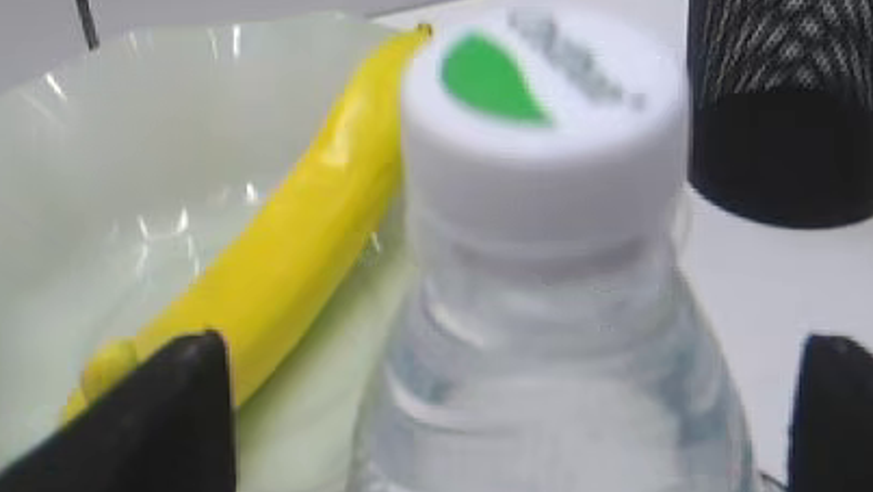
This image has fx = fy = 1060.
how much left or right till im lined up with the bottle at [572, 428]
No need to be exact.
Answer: 8 mm right.
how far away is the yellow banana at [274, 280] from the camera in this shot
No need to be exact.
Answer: 293 mm.
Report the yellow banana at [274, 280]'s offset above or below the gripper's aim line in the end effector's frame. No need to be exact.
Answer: 73 mm down.
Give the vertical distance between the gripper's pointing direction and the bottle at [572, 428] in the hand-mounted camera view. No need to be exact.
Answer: 3 mm down.
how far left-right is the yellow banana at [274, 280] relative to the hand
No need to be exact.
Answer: 61 mm left.
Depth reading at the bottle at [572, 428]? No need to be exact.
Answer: 121 mm.
